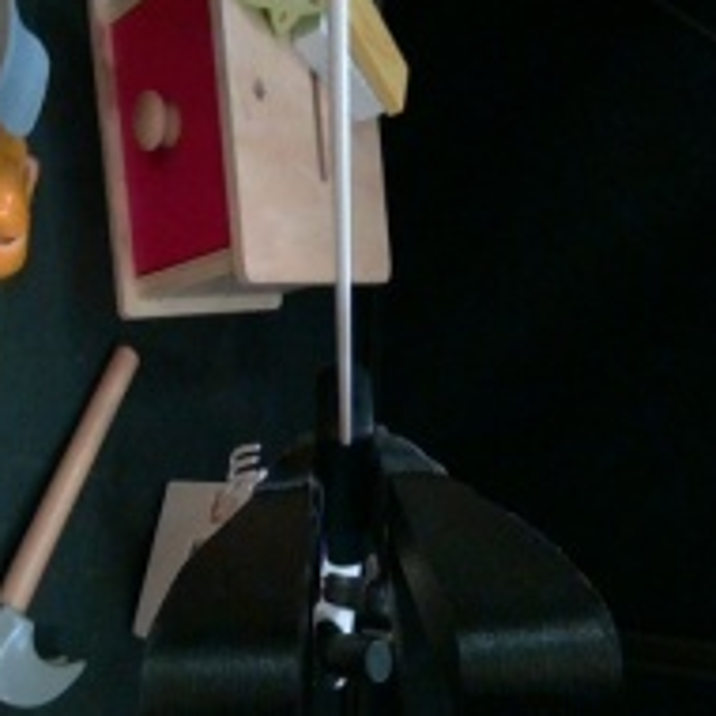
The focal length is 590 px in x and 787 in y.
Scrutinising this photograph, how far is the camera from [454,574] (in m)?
0.083

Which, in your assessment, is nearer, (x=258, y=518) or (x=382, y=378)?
(x=258, y=518)

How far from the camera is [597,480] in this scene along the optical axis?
0.552 m

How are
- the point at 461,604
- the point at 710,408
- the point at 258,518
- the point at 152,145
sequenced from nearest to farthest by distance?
the point at 461,604, the point at 258,518, the point at 152,145, the point at 710,408

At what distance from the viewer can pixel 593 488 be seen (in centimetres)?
55.3

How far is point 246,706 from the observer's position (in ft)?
0.226

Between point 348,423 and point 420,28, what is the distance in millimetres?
627

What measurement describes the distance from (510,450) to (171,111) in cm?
40.0

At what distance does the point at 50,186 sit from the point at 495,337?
42.2 centimetres

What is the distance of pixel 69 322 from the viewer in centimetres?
32.9

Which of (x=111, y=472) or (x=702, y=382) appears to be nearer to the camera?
(x=111, y=472)

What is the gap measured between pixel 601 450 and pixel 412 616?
488mm

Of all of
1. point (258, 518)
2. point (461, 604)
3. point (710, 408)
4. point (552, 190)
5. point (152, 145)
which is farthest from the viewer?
point (552, 190)

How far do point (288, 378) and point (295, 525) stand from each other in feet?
1.348

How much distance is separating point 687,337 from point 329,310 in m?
0.313

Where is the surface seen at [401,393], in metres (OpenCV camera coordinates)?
(0.046, 0.030, 0.645)

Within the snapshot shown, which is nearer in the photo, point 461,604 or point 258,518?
point 461,604

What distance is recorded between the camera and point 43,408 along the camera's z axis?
1.018 ft

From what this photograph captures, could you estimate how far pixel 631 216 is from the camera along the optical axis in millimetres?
559

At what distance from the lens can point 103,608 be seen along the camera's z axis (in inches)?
13.09

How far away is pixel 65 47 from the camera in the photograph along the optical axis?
342 millimetres

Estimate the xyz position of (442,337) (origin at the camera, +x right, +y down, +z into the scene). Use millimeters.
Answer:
(87, -15, 629)

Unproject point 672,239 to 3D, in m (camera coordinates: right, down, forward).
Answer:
(0.274, -0.077, 0.542)
